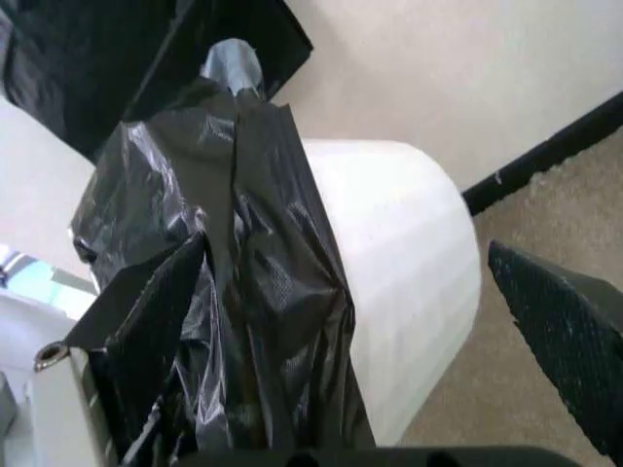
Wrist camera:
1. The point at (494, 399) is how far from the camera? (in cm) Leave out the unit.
48.1
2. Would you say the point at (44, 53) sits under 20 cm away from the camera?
No.
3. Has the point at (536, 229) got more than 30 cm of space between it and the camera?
Yes.
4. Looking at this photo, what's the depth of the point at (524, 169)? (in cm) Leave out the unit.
52.4
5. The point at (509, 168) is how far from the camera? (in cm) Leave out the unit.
52.4
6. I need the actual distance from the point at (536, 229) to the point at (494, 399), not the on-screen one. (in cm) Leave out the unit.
22.1
